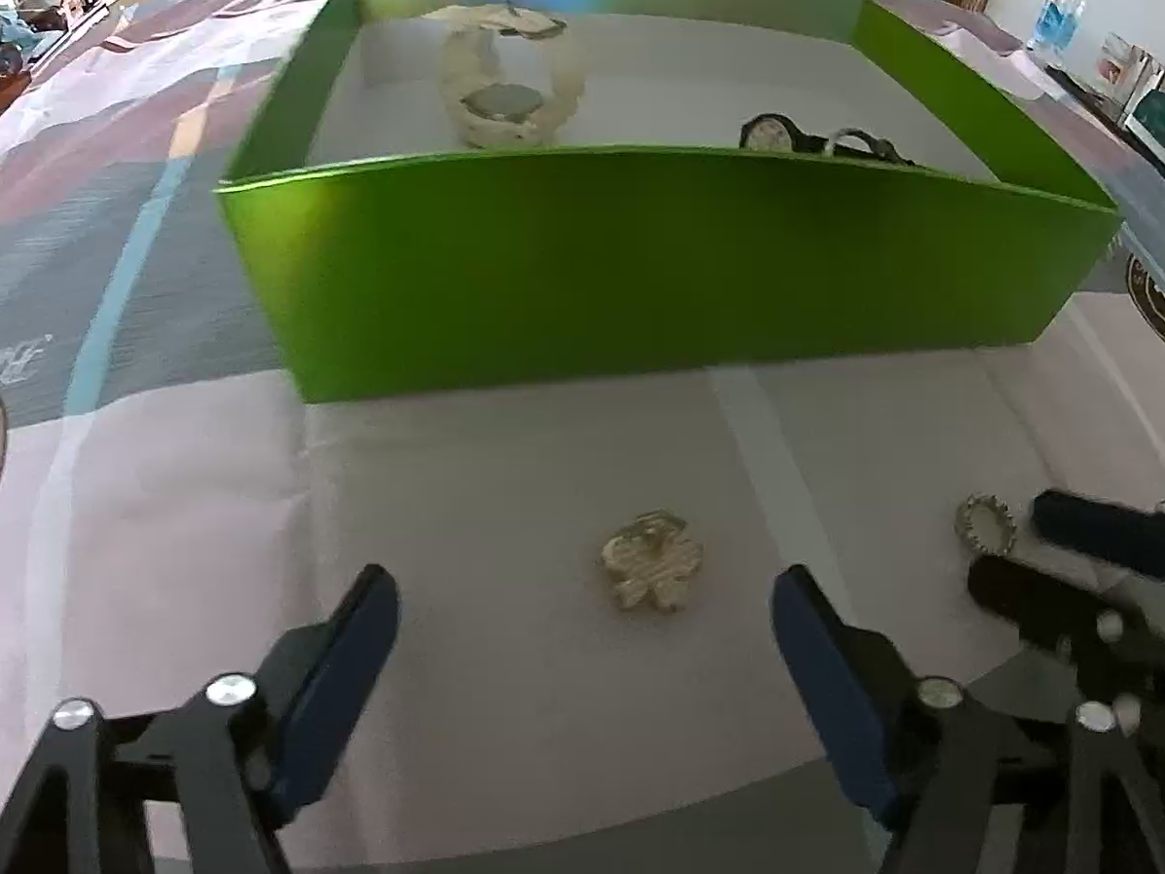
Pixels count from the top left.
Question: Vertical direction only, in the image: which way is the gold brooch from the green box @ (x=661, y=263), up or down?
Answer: Down.

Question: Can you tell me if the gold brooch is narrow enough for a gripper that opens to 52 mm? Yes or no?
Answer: Yes.

